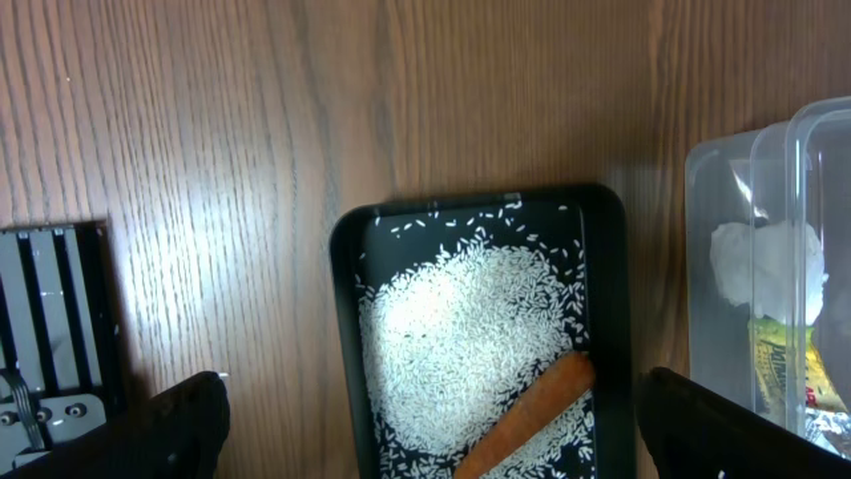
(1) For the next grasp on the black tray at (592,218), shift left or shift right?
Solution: right
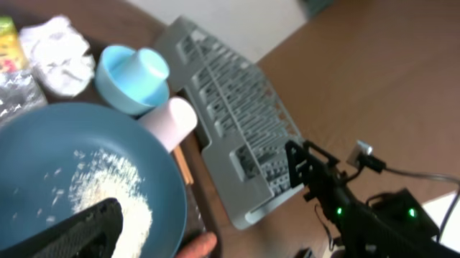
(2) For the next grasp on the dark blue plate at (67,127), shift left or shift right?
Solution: left
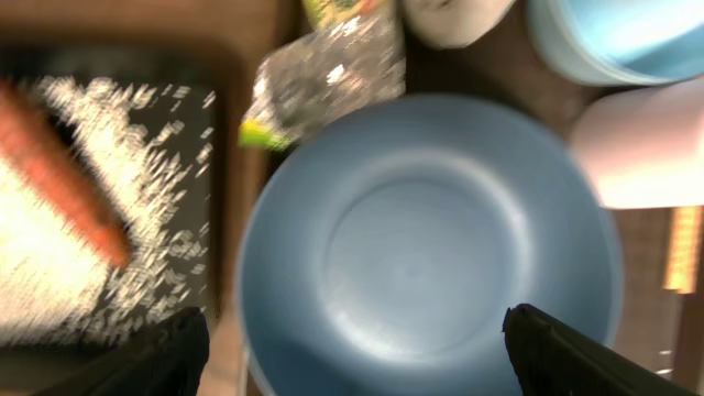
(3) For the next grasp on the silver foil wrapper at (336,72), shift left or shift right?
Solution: left
